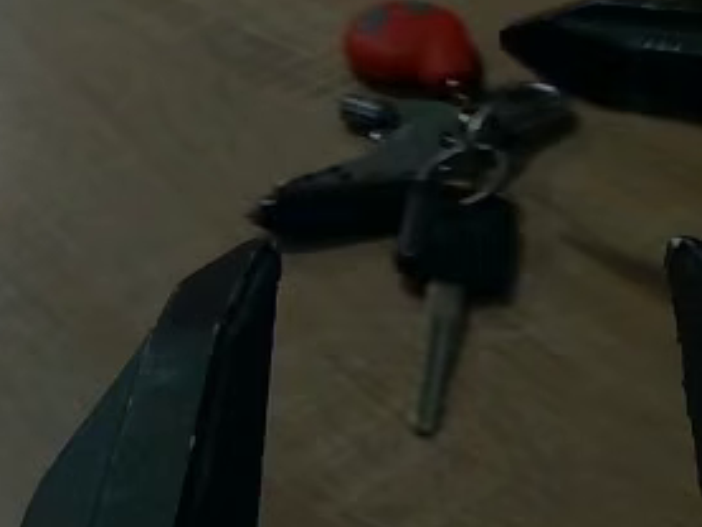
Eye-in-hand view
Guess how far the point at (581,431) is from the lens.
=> 22.6 centimetres
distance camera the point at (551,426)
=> 22.7 centimetres
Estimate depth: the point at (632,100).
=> 23.4 centimetres
